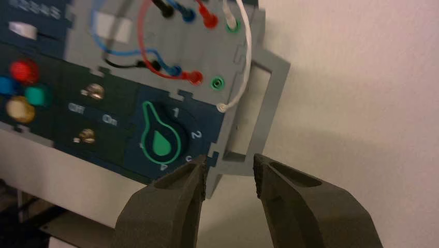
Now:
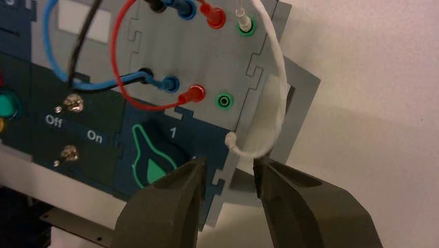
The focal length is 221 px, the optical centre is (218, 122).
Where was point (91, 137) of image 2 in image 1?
[106, 120]
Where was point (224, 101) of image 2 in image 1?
[217, 83]
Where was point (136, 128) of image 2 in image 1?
[147, 104]
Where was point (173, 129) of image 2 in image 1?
[176, 110]
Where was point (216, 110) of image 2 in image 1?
[211, 91]
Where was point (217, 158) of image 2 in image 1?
[212, 133]
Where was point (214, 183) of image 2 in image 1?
[209, 155]
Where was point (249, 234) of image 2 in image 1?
[244, 226]
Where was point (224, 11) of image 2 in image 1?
[216, 17]
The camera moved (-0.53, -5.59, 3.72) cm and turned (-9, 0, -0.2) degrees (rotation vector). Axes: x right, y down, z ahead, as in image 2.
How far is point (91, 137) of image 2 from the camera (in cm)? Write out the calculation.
In image 1: (106, 120)
Lens distortion: small
With the camera's turn undone = (106, 120) rotated by (9, 0, 0.2) degrees = (104, 85)
Disparity in y = 85 - 137 = -52 px
Pixels from centre = 85 - 122 = -37 px
Depth = (focal length * move down - pixels from centre * move ahead) / disparity = (221 * (-5.59) - (-37) * 3.72) / (-52) = (-1235.39 - (-137.64)) / (-52) = -1097.75 / (-52) = 21.1 cm
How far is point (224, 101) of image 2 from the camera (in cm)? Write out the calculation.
In image 1: (217, 83)
Lens distortion: small
With the camera's turn undone = (217, 83) rotated by (9, 0, 0.2) degrees = (217, 46)
Disparity in y = 46 - 101 = -55 px
Pixels from centre = 46 - 122 = -76 px
Depth = (focal length * move down - pixels from centre * move ahead) / disparity = (221 * (-5.59) - (-76) * 3.72) / (-55) = (-1235.39 - (-282.72)) / (-55) = -952.67 / (-55) = 17.3 cm
